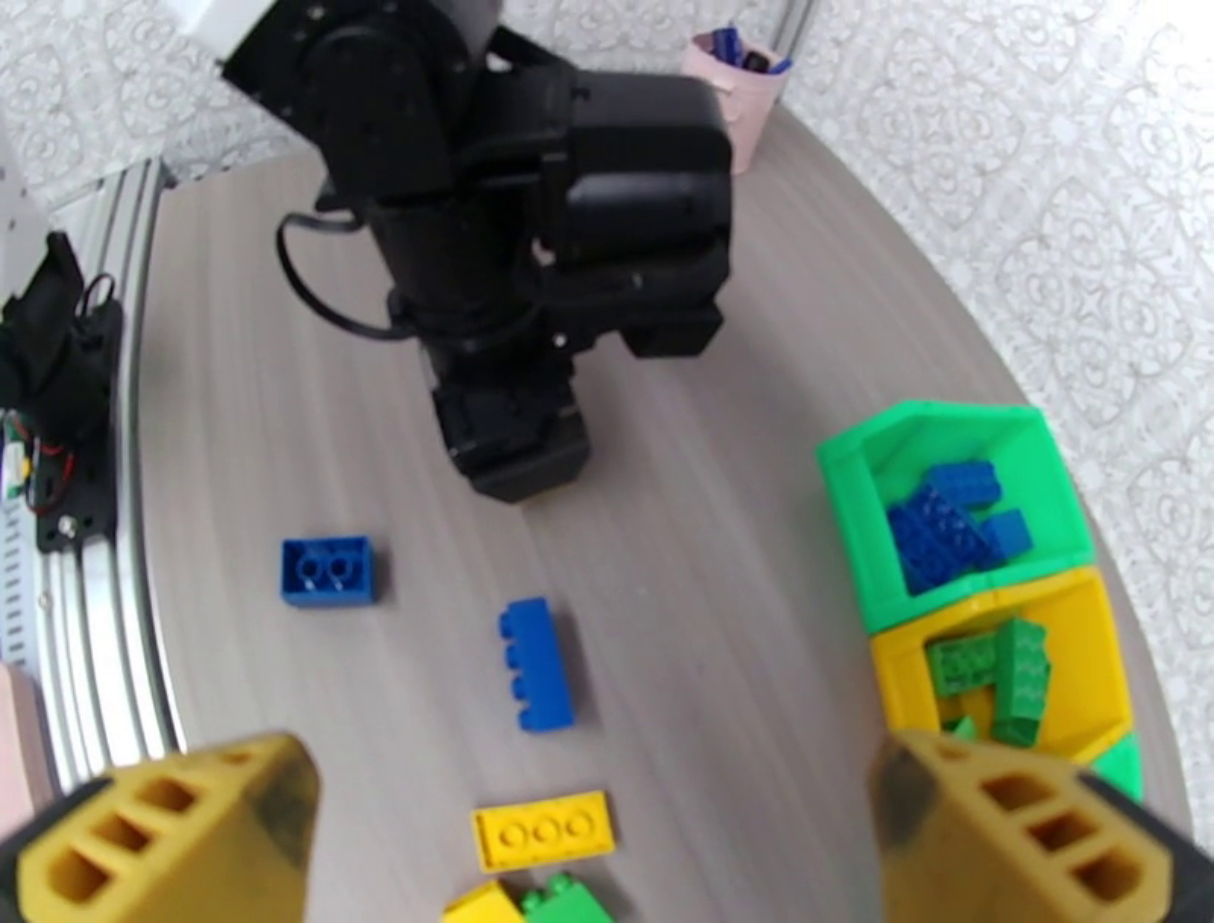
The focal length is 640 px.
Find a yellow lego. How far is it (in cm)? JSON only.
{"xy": [562, 828], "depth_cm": 26.6}
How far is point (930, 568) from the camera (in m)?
0.356
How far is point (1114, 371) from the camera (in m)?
0.413
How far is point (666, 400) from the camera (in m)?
0.406
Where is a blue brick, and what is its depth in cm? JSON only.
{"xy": [533, 652], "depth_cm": 28.7}
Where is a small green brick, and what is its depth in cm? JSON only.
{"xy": [566, 902], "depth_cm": 23.1}
